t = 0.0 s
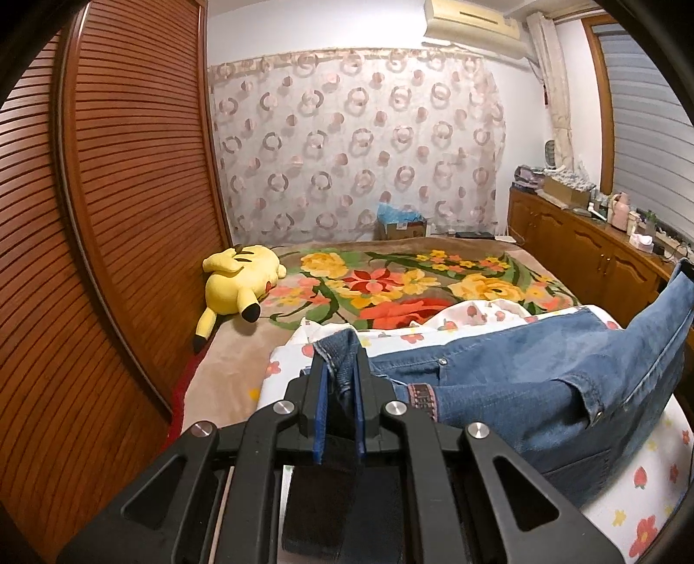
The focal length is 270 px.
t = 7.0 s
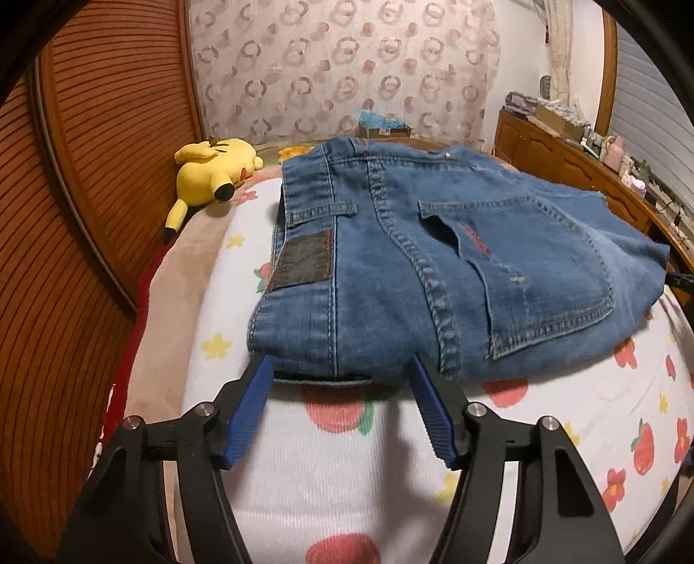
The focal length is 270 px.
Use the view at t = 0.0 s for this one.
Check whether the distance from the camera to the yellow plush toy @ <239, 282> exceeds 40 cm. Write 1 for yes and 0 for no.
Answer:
1
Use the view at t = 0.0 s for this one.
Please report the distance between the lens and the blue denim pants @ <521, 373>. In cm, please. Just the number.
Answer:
25.3
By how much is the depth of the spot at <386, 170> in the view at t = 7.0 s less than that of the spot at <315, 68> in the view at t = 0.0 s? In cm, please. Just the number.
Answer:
116.3
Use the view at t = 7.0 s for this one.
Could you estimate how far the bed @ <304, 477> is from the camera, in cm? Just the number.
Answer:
10.0
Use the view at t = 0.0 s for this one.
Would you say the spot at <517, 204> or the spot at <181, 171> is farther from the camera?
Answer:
spot at <517, 204>
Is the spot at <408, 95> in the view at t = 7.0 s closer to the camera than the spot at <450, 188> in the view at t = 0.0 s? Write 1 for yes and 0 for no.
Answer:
1
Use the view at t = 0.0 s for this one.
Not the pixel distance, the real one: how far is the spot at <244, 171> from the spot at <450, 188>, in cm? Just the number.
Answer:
153.1
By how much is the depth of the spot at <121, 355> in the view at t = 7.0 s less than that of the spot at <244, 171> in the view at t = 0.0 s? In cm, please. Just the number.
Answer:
126.0
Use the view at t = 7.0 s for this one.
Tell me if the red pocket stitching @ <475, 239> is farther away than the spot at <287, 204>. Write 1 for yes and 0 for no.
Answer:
0
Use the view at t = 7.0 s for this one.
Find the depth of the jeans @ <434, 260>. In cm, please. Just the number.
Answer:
13.8
